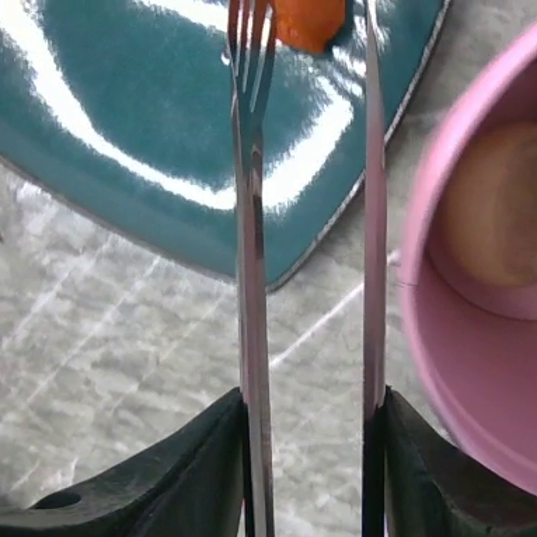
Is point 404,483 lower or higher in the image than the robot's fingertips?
Lower
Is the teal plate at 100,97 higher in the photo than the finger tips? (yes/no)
Yes
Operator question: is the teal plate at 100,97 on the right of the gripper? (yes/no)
No
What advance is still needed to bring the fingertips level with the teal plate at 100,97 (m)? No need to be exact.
0.14
